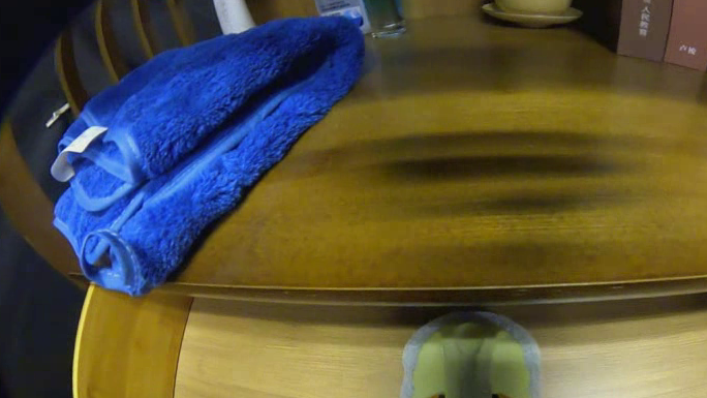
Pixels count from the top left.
> Work out how far the saucer at (531, 19) is from the camera's viewpoint. A rough figure will do. Tell me briefly.
About 21 cm from the camera.
> Length of the straight line joining the saucer at (531, 19) and the brown wooden counter at (547, 175)? A rough figure will do. Tell me briefly.
21 cm or so.
> How far are pixel (680, 245) and pixel (201, 268) from each other? A rough figure will do. Tell me briefly.
About 17 cm.
> Which has the lower depth value, the brown wooden counter at (547, 175) or pixel (321, 156)? Tell me briefly.
Looks like the brown wooden counter at (547, 175).
> What's nearer the camera in this picture, pixel (302, 294) or pixel (201, 268)? Answer in a sentence.
Pixel (302, 294) is the nearer one.
> Now find how far pixel (588, 140) is from pixel (271, 369). A rough figure will do. Tell me briefly.
Approximately 23 cm.
